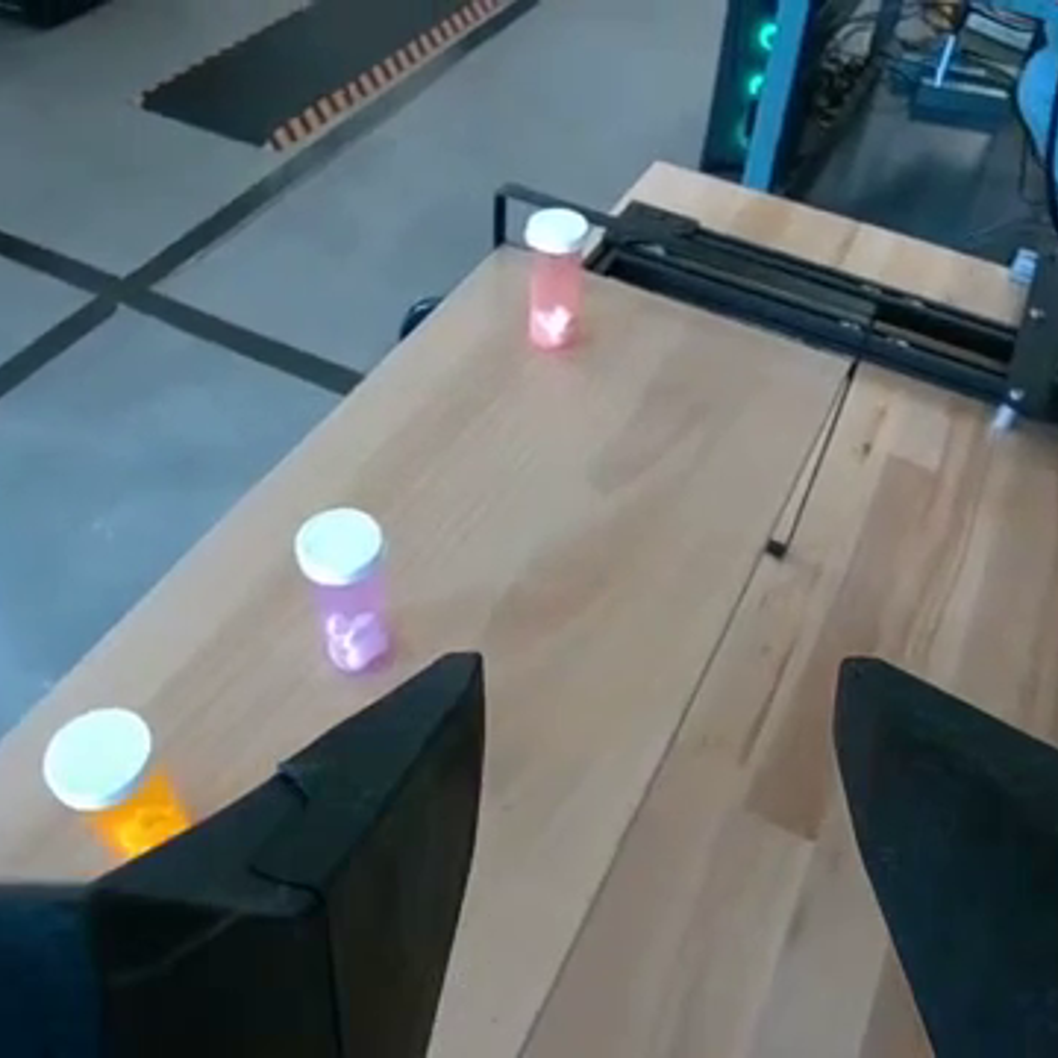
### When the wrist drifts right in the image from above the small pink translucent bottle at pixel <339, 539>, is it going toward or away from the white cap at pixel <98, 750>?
away from

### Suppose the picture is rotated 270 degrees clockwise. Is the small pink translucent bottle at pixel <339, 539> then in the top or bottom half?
bottom

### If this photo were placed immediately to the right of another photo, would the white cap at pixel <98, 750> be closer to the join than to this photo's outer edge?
yes

